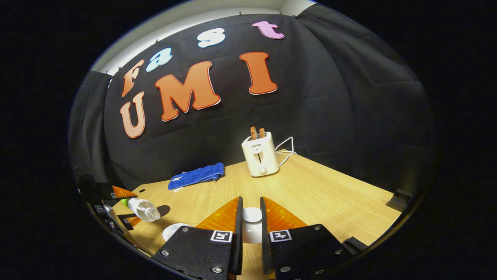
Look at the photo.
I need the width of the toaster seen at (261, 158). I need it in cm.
11.2 cm
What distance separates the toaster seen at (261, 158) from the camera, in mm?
433 mm
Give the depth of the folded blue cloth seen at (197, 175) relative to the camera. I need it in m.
0.570 m
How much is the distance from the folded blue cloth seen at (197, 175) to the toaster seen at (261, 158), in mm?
353 mm
